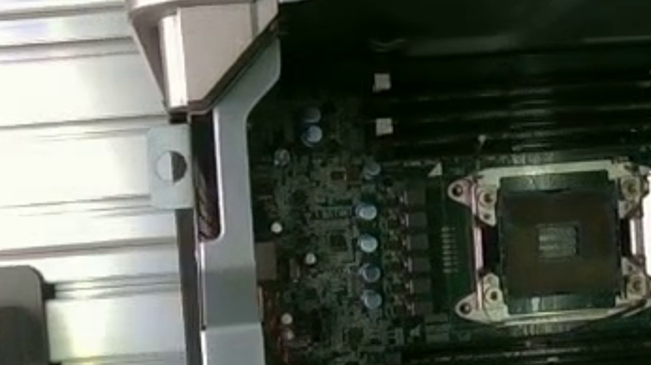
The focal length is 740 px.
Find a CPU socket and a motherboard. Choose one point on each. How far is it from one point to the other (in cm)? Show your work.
CPU socket: at (554, 247), depth ~ 35.3 cm
Motherboard: at (554, 290), depth ~ 35.4 cm
Offset in the image plane ~ 2.1 cm
Depth offset = 35.4 - 35.3 = 0.1 cm
Total distance = sqrt(offset in the image plane**2 + depth offset**2) = sqrt(2.1**2 + 0.1**2) = 2.1 cm
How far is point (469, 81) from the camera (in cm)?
35.0
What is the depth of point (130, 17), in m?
0.210
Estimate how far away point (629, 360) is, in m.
0.354
